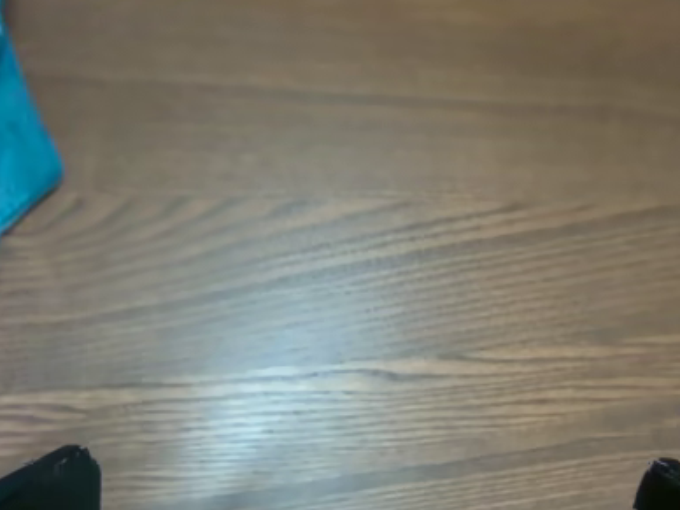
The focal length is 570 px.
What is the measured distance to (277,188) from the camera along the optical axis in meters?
0.411

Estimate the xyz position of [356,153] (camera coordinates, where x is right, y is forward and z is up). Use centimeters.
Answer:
(1.3, 43.8, 7.7)

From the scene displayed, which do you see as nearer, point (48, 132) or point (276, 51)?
point (48, 132)

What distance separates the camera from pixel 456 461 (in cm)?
38.2

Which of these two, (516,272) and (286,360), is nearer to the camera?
(286,360)

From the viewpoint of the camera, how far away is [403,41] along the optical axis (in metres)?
0.484

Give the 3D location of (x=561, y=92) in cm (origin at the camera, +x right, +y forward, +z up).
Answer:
(20.4, 51.6, 15.0)

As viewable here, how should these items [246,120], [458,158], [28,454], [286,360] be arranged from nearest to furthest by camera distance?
[28,454]
[286,360]
[246,120]
[458,158]

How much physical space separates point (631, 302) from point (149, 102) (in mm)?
409

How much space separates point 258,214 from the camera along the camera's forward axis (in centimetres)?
40.1

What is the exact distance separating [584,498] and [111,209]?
386mm

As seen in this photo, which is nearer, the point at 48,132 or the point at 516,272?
the point at 48,132

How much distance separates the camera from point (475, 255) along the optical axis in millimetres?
437

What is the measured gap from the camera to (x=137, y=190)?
1.261 feet

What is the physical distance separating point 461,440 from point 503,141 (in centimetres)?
25.0

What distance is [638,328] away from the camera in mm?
457

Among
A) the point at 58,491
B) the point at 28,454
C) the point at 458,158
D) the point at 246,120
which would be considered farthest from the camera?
the point at 458,158

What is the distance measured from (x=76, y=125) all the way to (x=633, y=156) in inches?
18.30

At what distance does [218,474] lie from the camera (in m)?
0.342

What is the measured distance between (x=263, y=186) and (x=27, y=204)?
0.146 meters

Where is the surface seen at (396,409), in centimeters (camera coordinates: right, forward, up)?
(3.9, 38.2, -10.5)

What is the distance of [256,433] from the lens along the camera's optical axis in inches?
13.96

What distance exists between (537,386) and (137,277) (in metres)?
0.292
